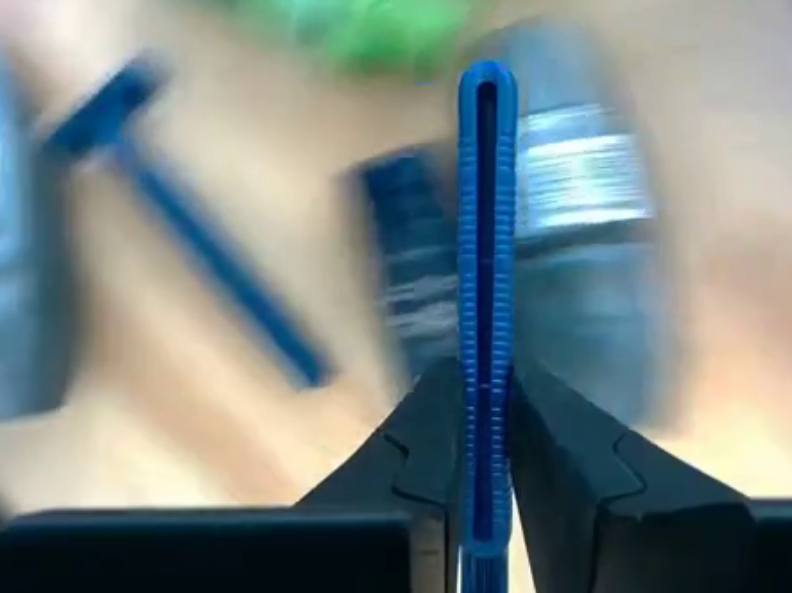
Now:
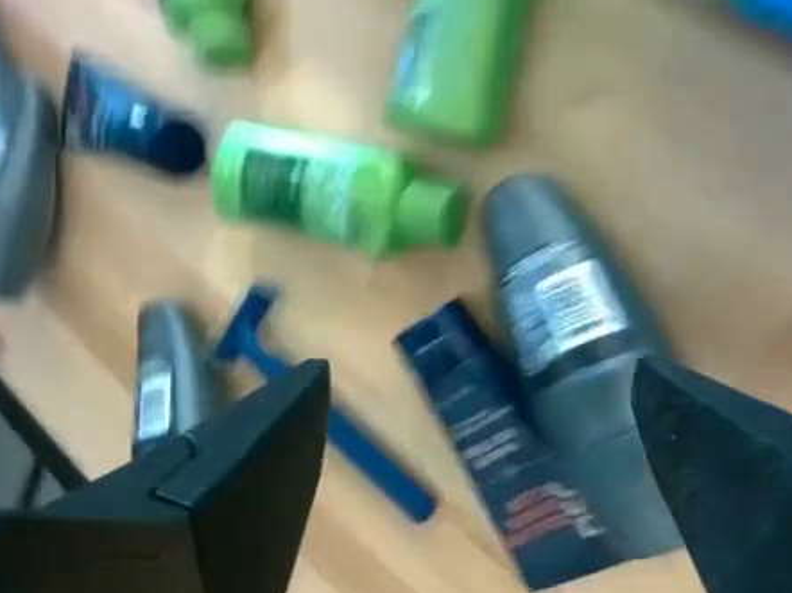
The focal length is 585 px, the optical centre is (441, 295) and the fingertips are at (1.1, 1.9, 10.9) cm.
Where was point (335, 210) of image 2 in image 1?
out of view
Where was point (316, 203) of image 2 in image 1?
out of view
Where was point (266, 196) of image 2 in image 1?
out of view
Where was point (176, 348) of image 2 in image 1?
out of view
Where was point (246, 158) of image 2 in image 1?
out of view
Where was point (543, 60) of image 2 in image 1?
out of view
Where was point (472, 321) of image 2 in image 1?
[438, 173]
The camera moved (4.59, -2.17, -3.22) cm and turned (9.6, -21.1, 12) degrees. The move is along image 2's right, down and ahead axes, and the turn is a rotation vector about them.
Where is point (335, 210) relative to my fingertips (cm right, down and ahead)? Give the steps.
In image 1: out of view, so can't triangulate
Estimated depth ~ 19.9 cm
Right of the camera = (x - centre x) * depth / focal length = (335 - 441) * 19.9 / 585 = -3.6 cm
Down from the camera = (y - centre y) * depth / focal length = (210 - 295) * 19.9 / 585 = -2.9 cm
Offset = (right, down, depth) - fingertips = (-3.6, -2.9, 19.9) - (1.1, 1.9, 10.9) = (-4.7, -4.8, 9.0) cm
Would the fingertips close on that exact spot? no
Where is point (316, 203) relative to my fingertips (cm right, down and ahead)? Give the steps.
In image 1: out of view, so can't triangulate
Estimated depth ~ 20.3 cm
Right of the camera = (x - centre x) * depth / focal length = (316 - 441) * 20.3 / 585 = -4.3 cm
Down from the camera = (y - centre y) * depth / focal length = (203 - 295) * 20.3 / 585 = -3.2 cm
Offset = (right, down, depth) - fingertips = (-4.3, -3.2, 20.3) - (1.1, 1.9, 10.9) = (-5.4, -5.1, 9.4) cm
Would the fingertips close on that exact spot? no
